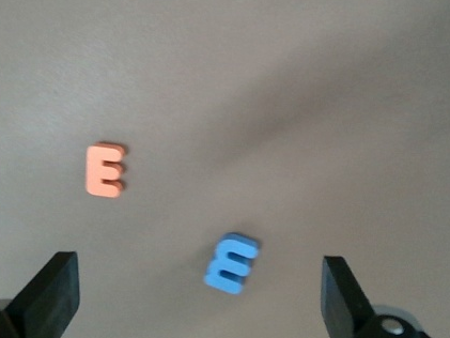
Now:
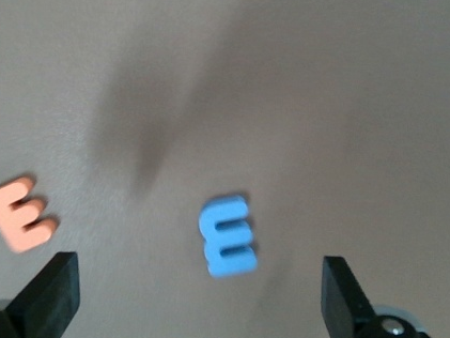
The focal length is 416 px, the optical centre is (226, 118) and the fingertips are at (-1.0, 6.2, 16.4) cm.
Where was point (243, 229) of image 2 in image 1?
[244, 265]
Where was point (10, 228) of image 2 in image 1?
[93, 176]
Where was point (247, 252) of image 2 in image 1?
[237, 281]
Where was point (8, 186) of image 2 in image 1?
[107, 148]
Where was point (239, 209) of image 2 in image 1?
[250, 250]
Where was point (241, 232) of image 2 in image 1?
[242, 266]
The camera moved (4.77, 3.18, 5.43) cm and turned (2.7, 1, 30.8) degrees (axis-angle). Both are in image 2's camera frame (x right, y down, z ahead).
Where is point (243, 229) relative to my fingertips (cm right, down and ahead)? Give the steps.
Match in image 1: (244, 265)
Lens distortion: small
Corrected for the turn = (244, 265) rotated by (-2.7, -1, -30.8) degrees = (316, 257)
Parallax in x = 316 - 243 = 73 px
Pixels from centre = 316 - 226 = 90 px
Depth = (focal length · move right - pixels from centre · move ahead) / parallax = (416 · 4.77 - 90 · 5.43) / 73 = (1984.32 - 488.7) / 73 = 1495.62 / 73 = 20.5 cm
Right of the camera = (x - centre x) · depth / focal length = (243 - 226) · 20.5 / 416 = 0.8 cm
Down from the camera = (y - centre y) · depth / focal length = (229 - 118) · 20.5 / 416 = 5.5 cm
Offset = (right, down, depth) - fingertips = (0.8, 5.5, 20.5) - (-1.0, 6.2, 16.4) = (1.8, -0.7, 4.1) cm
Would closing now pinch that exact spot? no
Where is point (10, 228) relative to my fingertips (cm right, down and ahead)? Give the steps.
Match in image 1: (93, 176)
Lens distortion: small
Corrected for the turn = (93, 176) rotated by (-2.7, -1, -30.8) degrees = (138, 259)
Parallax in x = 138 - 10 = 128 px
Pixels from centre = 138 - 226 = -88 px
Depth = (focal length · move right - pixels from centre · move ahead) / parallax = (416 · 4.77 - (-88) · 5.43) / 128 = (1984.32 - (-477.84)) / 128 = 2462.16 / 128 = 19.2 cm
Right of the camera = (x - centre x) · depth / focal length = (10 - 226) · 19.2 / 416 = -10.0 cm
Down from the camera = (y - centre y) · depth / focal length = (228 - 118) · 19.2 / 416 = 5.1 cm
Offset = (right, down, depth) - fingertips = (-10.0, 5.1, 19.2) - (-1.0, 6.2, 16.4) = (-9.0, -1.1, 2.8) cm
Would closing now pinch that exact spot? no
